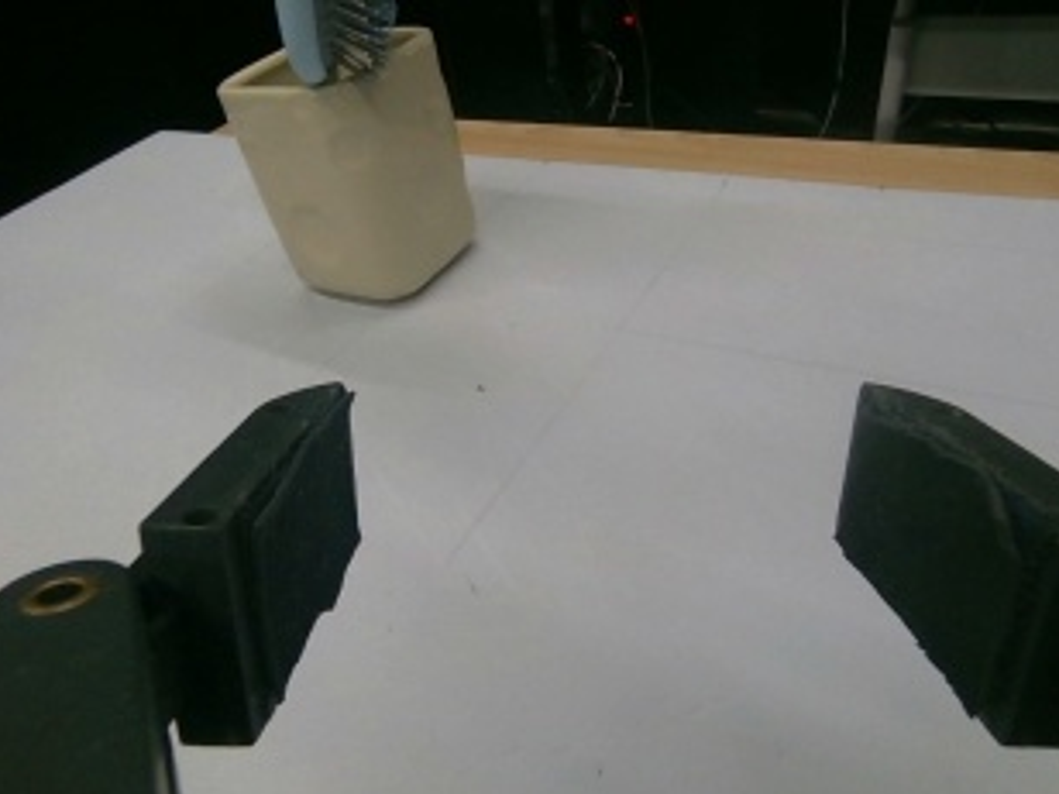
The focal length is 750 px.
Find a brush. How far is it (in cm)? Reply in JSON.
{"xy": [355, 53], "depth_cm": 29.4}
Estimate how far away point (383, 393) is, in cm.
32.3
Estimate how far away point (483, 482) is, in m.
0.273
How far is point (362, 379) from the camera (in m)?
0.332
